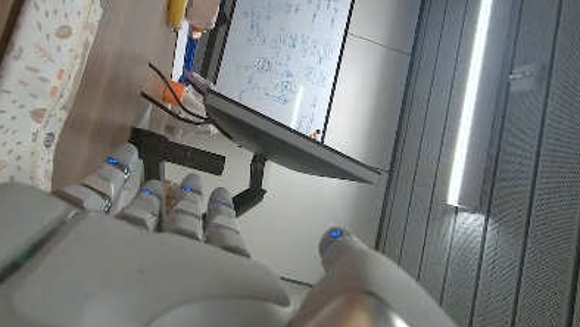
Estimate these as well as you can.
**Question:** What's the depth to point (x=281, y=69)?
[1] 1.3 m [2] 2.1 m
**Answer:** 2

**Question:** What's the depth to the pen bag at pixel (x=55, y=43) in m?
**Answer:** 0.2 m

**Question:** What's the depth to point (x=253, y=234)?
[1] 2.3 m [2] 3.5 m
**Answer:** 1

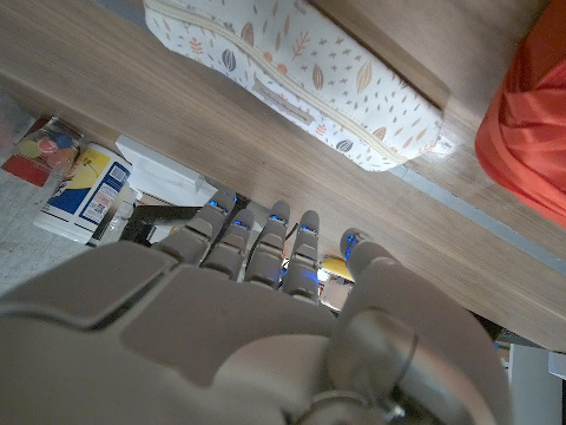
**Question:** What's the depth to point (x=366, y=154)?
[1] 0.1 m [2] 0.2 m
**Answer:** 2

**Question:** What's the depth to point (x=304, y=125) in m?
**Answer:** 0.2 m

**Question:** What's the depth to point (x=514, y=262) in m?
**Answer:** 0.3 m

